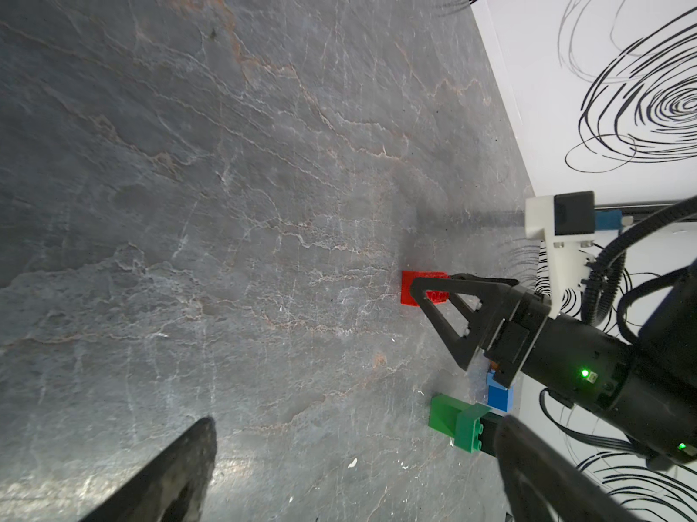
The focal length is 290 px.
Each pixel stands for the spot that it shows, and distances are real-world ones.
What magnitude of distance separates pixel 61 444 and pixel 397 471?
284 mm

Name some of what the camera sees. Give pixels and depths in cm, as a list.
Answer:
- green brick [455, 420]: 32.8 cm
- blue brick [499, 398]: 49.8 cm

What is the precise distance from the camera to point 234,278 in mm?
166

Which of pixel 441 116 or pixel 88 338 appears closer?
pixel 88 338

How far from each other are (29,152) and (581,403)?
33.3 centimetres

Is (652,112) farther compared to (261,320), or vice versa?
(652,112)

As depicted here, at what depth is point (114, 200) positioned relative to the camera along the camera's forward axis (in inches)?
4.95

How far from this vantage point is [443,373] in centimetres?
37.2

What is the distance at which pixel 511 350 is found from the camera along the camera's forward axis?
21.5cm

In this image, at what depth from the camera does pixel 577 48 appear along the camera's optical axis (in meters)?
0.437

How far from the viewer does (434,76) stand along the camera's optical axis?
31.9 cm

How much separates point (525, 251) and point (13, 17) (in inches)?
29.98

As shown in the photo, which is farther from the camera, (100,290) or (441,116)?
(441,116)

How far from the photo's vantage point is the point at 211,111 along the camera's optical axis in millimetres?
153

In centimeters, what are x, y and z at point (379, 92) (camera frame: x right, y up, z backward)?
(2.7, 13.5, -25.2)

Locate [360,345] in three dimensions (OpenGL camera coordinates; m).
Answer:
(0.011, -0.067, -0.249)

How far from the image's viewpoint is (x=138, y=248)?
13.3cm

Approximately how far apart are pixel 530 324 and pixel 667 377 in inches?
3.28
